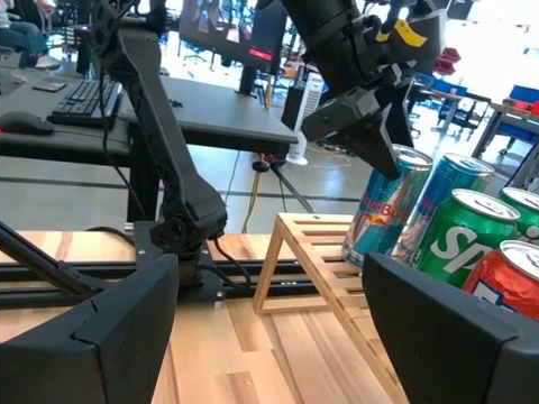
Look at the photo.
forward TCP travel left to the blue Red Bull can at column 390, row 196 (centimetres): 24.4
lateral correction for the blue Red Bull can at column 390, row 196: right
distance from fingertips to the blue-tabbed can at column 462, row 172 (centimetres): 35.7
